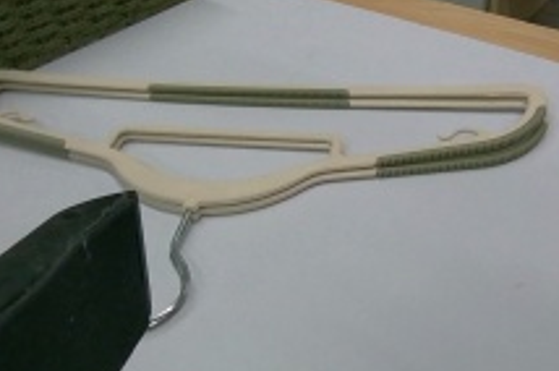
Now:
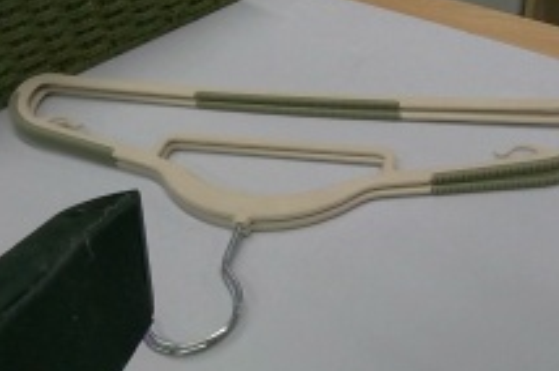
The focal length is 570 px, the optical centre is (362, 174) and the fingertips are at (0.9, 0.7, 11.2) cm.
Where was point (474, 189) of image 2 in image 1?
[418, 171]
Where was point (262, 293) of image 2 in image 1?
[212, 276]
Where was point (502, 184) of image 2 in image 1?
[445, 165]
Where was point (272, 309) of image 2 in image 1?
[224, 292]
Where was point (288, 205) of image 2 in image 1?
[237, 190]
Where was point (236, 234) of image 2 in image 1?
[185, 219]
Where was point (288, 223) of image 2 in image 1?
[236, 207]
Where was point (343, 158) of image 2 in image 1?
[292, 144]
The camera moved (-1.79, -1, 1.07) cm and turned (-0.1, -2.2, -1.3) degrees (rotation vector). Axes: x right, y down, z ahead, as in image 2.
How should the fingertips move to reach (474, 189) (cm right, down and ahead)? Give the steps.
Same point in image 1: (418, 171)
Lens distortion: small
Without the rotation = (418, 171) rotated by (0.1, 2.2, 1.3) degrees = (440, 172)
Parallax in x = 440 − 474 = -34 px
Pixels from centre = 440 − 362 = 78 px
Depth = (focal length × move right − pixels from centre × move ahead) ÷ parallax = (570 × (-1.79) − 78 × 1.07) ÷ (-34) = (-1020.3 − 83.46) ÷ (-34) = -1103.76 ÷ (-34) = 32.5 cm
Right of the camera = (x − centre x) × depth ÷ focal length = (474 − 362) × 32.5 ÷ 570 = 6.4 cm
Down from the camera = (y − centre y) × depth ÷ focal length = (189 − 174) × 32.5 ÷ 570 = 0.9 cm
Offset = (right, down, depth) − fingertips = (6.4, 0.9, 32.5) − (0.9, 0.7, 11.2) = (5.5, 0.2, 21.3) cm
Between the fingers? no
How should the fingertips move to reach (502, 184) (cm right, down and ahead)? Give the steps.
Same point in image 1: (445, 165)
Lens distortion: small
Without the rotation = (445, 165) rotated by (0.1, 2.2, 1.3) degrees = (468, 166)
Parallax in x = 468 − 502 = -34 px
Pixels from centre = 468 − 362 = 106 px
Depth = (focal length × move right − pixels from centre × move ahead) ÷ parallax = (570 × (-1.79) − 106 × 1.07) ÷ (-34) = (-1020.3 − 113.42) ÷ (-34) = -1133.72 ÷ (-34) = 33.3 cm
Right of the camera = (x − centre x) × depth ÷ focal length = (502 − 362) × 33.3 ÷ 570 = 8.2 cm
Down from the camera = (y − centre y) × depth ÷ focal length = (184 − 174) × 33.3 ÷ 570 = 0.6 cm
Offset = (right, down, depth) − fingertips = (8.2, 0.6, 33.3) − (0.9, 0.7, 11.2) = (7.3, -0.1, 22.1) cm
Between the fingers? no
